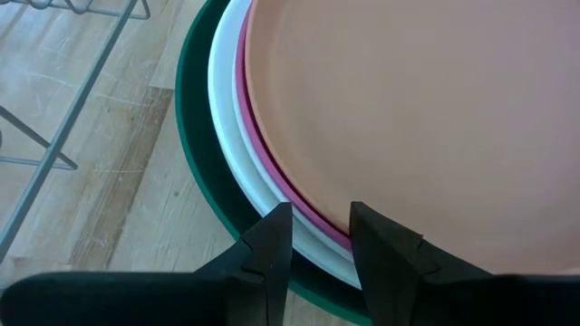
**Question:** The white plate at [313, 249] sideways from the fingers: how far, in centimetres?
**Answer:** Left: 0.2 centimeters

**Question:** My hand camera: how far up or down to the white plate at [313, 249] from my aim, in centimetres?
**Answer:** Down: 1.9 centimeters

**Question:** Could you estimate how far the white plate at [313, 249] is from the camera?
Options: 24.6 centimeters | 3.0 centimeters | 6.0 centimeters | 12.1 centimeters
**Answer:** 12.1 centimeters

